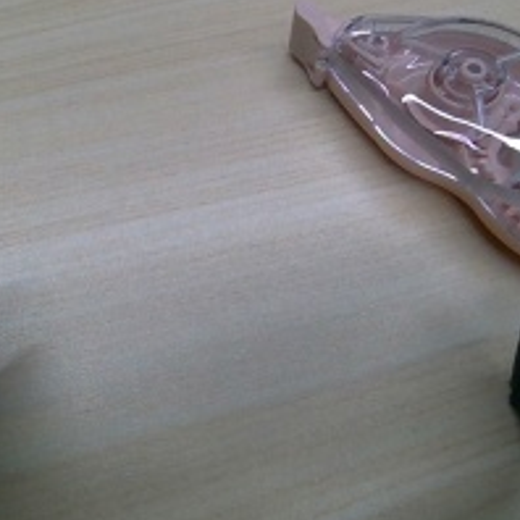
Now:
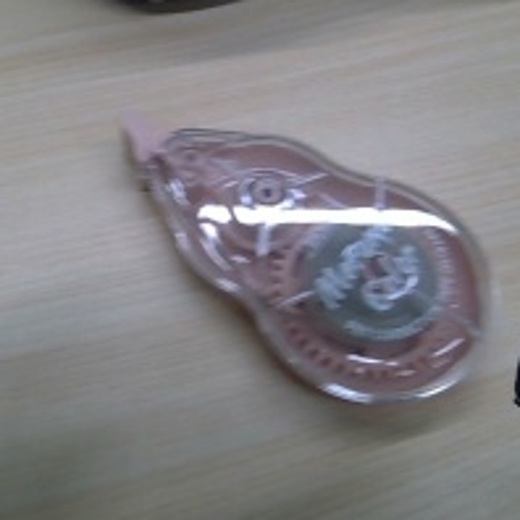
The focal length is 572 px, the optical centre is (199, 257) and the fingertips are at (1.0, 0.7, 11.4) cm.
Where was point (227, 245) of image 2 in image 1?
[433, 127]
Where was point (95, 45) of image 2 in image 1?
out of view
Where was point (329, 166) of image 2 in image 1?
out of view
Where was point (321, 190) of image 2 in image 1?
out of view
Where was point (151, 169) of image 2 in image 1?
[333, 57]
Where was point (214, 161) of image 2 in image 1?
[403, 45]
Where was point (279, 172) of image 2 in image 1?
[480, 50]
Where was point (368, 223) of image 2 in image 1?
out of view
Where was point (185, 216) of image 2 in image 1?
[378, 102]
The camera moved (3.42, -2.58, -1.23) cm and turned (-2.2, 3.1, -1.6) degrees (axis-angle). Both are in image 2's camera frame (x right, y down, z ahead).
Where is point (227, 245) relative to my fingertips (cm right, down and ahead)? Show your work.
Match in image 1: (433, 127)
Lens distortion: small
With the camera's turn undone = (433, 127) rotated by (2.2, -3.1, 1.6) degrees = (403, 113)
Shift in x = 403 - 227 = 176 px
Pixels from centre = 403 - 199 = 204 px
Depth = (focal length · move right - pixels from centre · move ahead) / shift = (572 · 3.42 - 204 · (-1.23)) / 176 = (1956.24 - (-250.92)) / 176 = 2207.16 / 176 = 12.5 cm
Right of the camera = (x - centre x) · depth / focal length = (227 - 199) · 12.5 / 572 = 0.6 cm
Down from the camera = (y - centre y) · depth / focal length = (245 - 257) · 12.5 / 572 = -0.3 cm
Offset = (right, down, depth) - fingertips = (0.6, -0.3, 12.5) - (1.0, 0.7, 11.4) = (-0.4, -1.0, 1.1) cm
Between the fingers? maybe
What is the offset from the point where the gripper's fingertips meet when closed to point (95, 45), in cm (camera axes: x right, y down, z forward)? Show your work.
Match in image 1: out of view, so can't triangulate
Depth by eye ≈ 16.4 cm
Right of the camera = (x - centre x) · depth / focal length = (95 - 199) · 16.4 / 572 = -3.0 cm
Down from the camera = (y - centre y) · depth / focal length = (45 - 257) · 16.4 / 572 = -6.1 cm
Offset = (right, down, depth) - fingertips = (-3.0, -6.1, 16.4) - (1.0, 0.7, 11.4) = (-4.0, -6.8, 5.0) cm
Between the fingers? no
